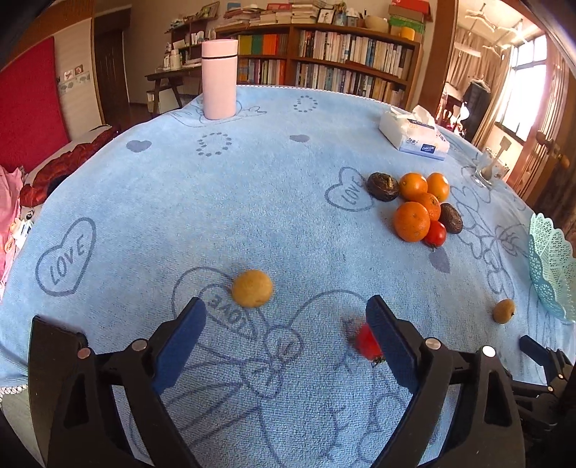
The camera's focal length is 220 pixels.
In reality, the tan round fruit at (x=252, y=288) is 0.028 m wide.
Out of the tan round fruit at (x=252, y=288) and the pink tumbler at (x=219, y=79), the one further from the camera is the pink tumbler.
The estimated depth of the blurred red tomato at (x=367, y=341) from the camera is 0.121 m.
